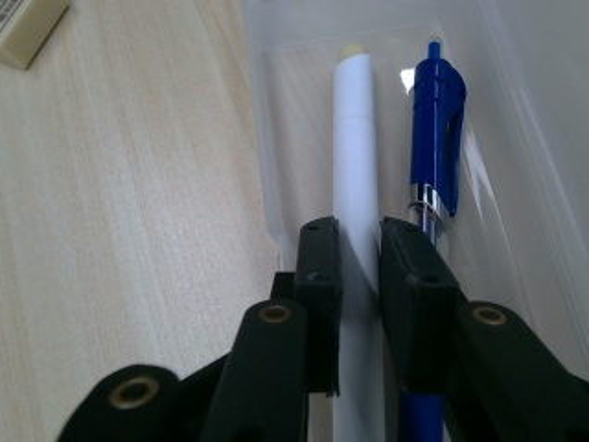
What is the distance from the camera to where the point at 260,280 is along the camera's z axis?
120mm

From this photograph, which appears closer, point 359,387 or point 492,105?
point 359,387

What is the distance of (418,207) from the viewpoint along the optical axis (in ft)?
0.318

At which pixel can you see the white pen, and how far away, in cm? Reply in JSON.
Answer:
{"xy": [352, 139], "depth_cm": 9.8}

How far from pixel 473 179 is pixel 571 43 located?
0.214 feet

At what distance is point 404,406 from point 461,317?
2.6cm

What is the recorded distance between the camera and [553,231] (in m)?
0.117

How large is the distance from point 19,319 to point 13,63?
90 mm

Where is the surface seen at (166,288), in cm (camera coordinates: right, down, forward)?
(-3.8, 2.0, 12.2)

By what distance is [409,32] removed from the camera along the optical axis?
14.2cm

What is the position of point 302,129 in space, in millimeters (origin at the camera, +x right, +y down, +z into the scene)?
(3, -30, 134)

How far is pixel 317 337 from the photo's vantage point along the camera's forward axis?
72mm

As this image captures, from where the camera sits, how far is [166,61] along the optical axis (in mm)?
147

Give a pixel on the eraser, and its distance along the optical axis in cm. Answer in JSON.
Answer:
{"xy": [8, 30], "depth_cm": 14.1}

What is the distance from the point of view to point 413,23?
0.143 metres

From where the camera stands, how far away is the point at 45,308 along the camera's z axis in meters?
0.124

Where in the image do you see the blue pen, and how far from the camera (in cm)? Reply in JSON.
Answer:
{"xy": [433, 129], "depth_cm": 11.7}

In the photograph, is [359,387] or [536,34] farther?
[536,34]

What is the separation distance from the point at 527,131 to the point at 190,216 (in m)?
0.113

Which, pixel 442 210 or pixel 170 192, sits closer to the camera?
pixel 442 210
